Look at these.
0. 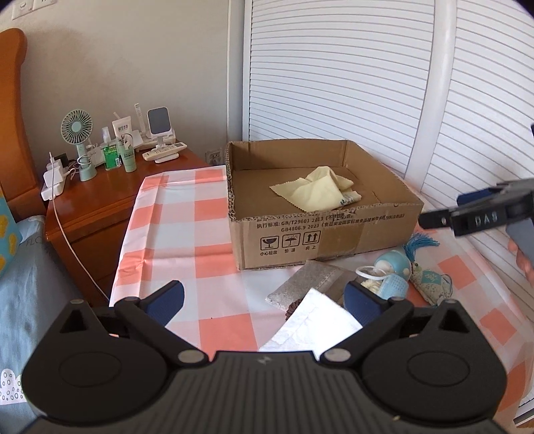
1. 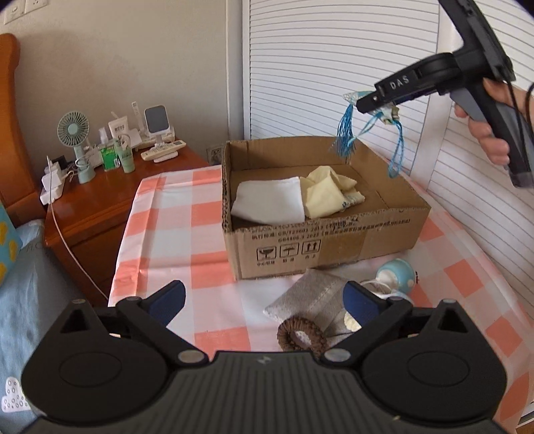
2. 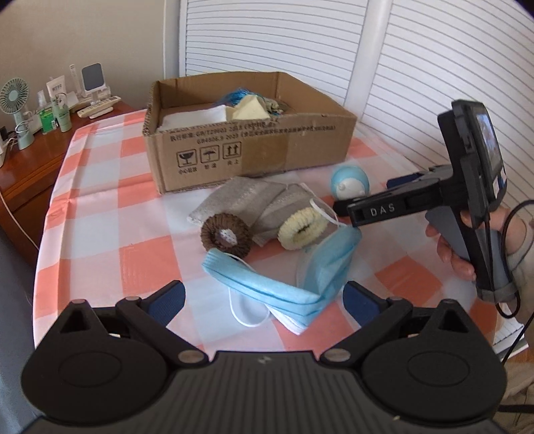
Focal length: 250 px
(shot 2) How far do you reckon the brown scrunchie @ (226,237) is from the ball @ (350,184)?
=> 6 inches.
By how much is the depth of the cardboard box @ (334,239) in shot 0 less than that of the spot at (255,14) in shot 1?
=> 16 inches.
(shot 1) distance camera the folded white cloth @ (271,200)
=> 14 inches.
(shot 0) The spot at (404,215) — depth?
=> 11 inches.
